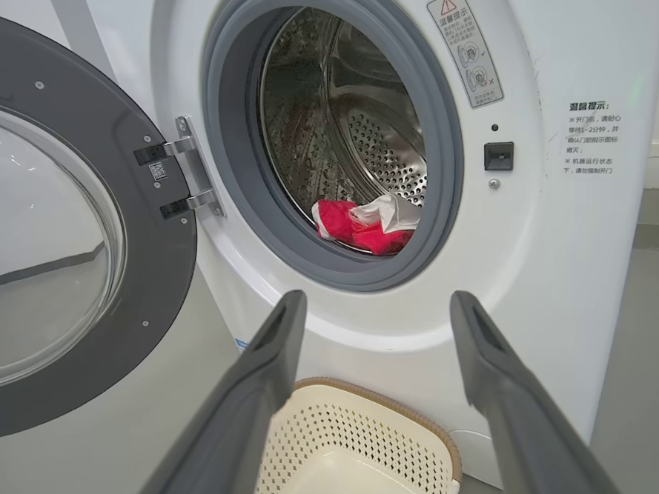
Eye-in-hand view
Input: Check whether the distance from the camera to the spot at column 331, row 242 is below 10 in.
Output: nope
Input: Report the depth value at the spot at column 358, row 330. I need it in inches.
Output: 19.1
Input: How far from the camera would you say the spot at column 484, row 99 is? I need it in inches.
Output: 10.6
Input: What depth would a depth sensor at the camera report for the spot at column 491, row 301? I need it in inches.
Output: 12.7
